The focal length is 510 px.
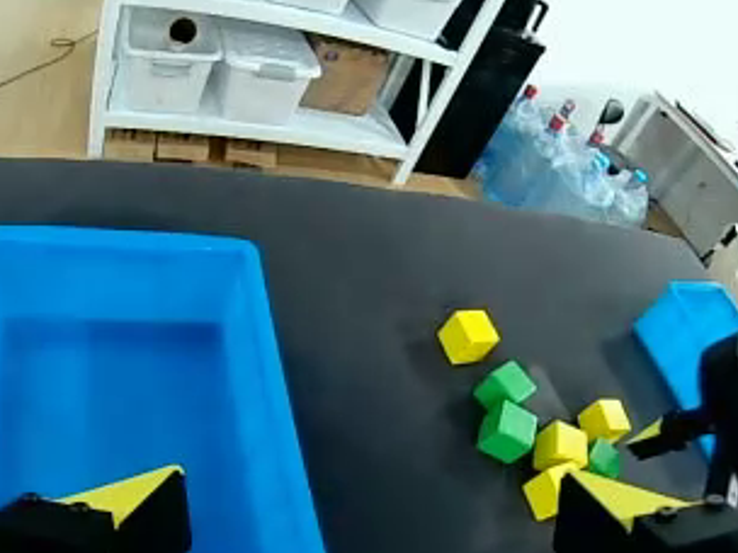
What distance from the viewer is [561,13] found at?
192.2 centimetres

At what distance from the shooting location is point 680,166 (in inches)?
108.20

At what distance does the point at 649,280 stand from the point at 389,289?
450 mm

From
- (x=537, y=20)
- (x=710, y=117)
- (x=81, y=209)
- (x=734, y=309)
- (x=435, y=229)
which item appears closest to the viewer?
(x=81, y=209)

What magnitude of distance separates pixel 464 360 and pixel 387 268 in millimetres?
106

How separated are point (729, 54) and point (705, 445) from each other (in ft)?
9.520

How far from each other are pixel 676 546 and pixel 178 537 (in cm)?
10.3

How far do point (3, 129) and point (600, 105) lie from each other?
2.639 metres

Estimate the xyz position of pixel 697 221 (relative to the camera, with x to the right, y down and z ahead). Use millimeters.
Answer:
(2008, -347, 2654)

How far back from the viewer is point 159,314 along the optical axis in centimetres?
30.4

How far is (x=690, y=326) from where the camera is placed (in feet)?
1.538

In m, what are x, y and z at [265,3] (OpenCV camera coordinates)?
(-0.288, -0.766, 1.267)

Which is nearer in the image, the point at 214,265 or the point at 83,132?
the point at 214,265

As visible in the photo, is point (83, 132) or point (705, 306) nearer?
point (705, 306)

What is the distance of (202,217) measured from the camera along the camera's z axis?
397 mm

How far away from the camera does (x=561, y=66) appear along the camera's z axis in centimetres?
212.4

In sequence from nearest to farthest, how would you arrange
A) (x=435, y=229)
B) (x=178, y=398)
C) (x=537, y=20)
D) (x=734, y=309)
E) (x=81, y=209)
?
(x=178, y=398), (x=81, y=209), (x=435, y=229), (x=734, y=309), (x=537, y=20)

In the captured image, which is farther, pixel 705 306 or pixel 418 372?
pixel 705 306

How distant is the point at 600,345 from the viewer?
49.2 centimetres

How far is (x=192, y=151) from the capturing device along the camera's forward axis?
61.44 inches

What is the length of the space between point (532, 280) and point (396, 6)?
123.0 centimetres

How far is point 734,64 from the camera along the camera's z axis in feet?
7.481

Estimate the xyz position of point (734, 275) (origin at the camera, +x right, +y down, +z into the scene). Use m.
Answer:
(1.304, -0.013, 1.490)
